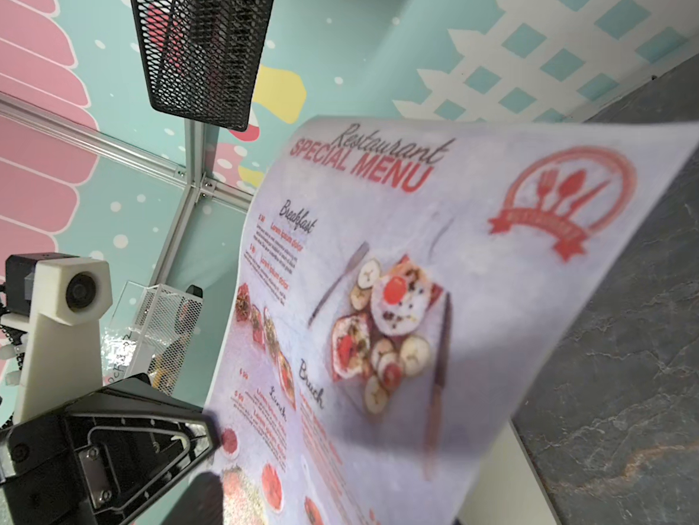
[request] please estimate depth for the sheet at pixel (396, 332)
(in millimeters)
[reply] 85 millimeters
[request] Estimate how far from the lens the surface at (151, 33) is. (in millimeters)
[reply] 263 millimeters
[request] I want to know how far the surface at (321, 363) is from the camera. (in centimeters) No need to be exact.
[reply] 11 centimeters
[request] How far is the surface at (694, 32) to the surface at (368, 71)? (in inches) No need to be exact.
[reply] 12 inches
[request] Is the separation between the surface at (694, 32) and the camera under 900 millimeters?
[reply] Yes
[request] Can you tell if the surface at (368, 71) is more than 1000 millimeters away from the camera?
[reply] No
